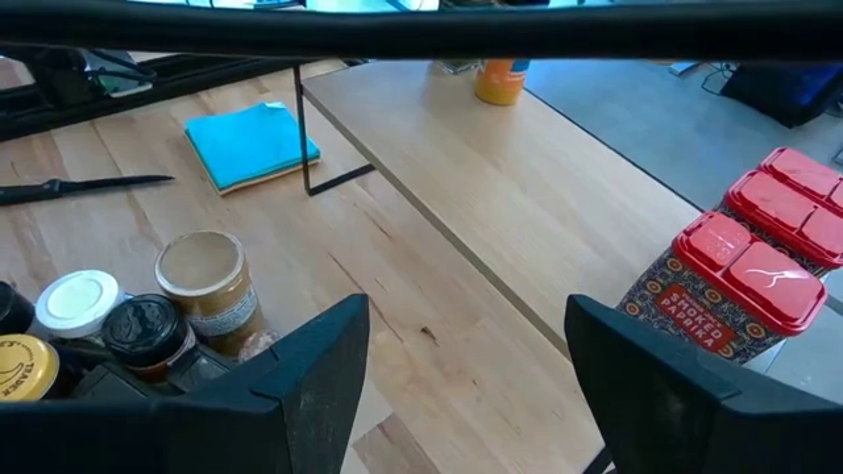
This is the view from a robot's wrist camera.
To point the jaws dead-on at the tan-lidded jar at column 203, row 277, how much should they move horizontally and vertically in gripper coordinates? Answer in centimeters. Go 16.9 centimeters to the left and 7.4 centimeters down.
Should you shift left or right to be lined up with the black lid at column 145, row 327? Left, no doubt.
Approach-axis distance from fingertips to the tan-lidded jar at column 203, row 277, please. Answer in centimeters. 17.2 centimeters more.
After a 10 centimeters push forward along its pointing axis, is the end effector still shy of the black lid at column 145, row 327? yes
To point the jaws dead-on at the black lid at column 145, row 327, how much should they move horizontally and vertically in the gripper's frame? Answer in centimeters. The in-plane displacement from the gripper axis to the black lid at column 145, row 327 amounts to 19.3 centimeters to the left and 9.3 centimeters down.
